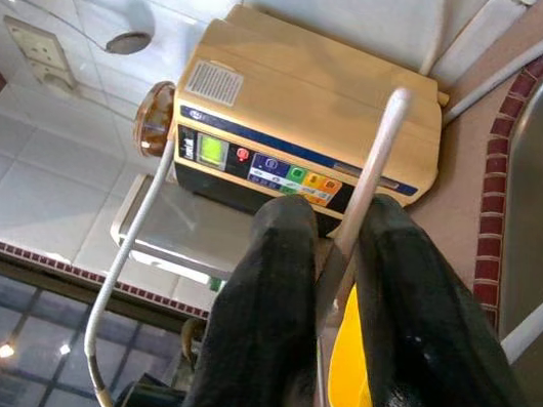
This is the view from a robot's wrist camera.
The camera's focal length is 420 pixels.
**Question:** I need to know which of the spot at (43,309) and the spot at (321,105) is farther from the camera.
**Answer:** the spot at (43,309)

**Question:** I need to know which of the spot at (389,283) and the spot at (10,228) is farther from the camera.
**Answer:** the spot at (10,228)

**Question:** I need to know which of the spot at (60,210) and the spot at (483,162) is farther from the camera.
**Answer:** the spot at (60,210)

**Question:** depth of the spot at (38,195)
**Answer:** approximately 946mm

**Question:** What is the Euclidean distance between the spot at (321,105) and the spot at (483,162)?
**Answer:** approximately 157mm

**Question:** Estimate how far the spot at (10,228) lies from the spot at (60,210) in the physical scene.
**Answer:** approximately 108mm

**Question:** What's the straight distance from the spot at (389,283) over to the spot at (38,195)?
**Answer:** approximately 1034mm

